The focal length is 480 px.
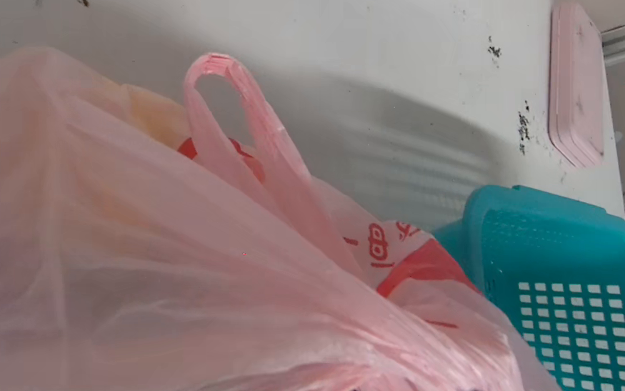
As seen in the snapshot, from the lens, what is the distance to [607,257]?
0.463 meters

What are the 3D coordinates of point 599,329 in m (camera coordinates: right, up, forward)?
(0.242, -0.104, 0.466)

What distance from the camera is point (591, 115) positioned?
2.125 feet

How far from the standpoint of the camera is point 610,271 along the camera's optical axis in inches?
18.26

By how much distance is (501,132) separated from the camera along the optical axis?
1.812ft

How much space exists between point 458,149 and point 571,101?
0.224 meters

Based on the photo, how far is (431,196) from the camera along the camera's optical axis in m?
0.451

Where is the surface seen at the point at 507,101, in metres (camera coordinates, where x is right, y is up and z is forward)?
(0.215, 0.102, 0.571)

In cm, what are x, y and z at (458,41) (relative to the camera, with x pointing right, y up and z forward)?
(15.0, 15.3, 51.7)

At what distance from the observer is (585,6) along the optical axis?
77.0 centimetres

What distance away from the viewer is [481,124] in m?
0.525

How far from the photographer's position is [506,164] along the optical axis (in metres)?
0.552

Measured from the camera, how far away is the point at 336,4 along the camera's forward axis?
391mm
